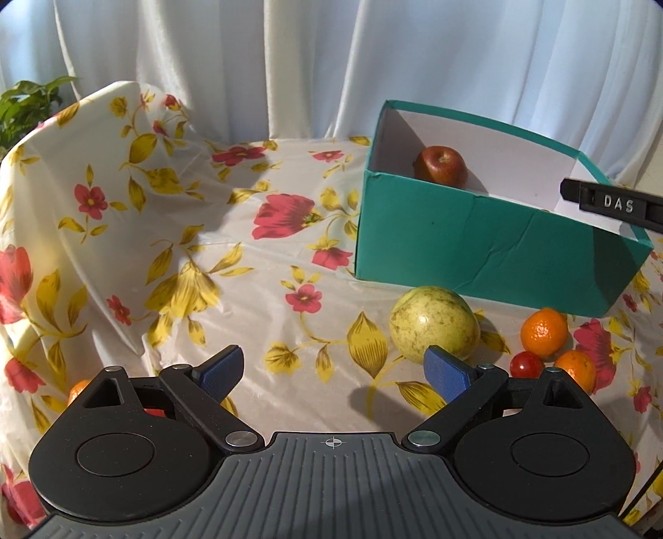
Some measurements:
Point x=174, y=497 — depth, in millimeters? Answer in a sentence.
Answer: It's 39 millimetres away.
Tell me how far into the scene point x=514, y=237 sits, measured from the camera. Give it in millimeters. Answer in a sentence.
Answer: Point x=514, y=237 sits about 205 millimetres away.
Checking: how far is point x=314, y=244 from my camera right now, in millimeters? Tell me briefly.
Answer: Around 311 millimetres.
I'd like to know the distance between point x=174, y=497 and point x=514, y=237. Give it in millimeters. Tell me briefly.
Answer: ~244 millimetres
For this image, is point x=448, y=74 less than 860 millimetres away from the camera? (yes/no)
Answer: Yes
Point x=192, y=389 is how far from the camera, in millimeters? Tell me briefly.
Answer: About 81 millimetres from the camera.
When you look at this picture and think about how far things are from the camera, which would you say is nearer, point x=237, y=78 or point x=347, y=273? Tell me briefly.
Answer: Point x=347, y=273, it seems.
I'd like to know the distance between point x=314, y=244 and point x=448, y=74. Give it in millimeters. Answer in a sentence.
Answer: I'd say 363 millimetres.
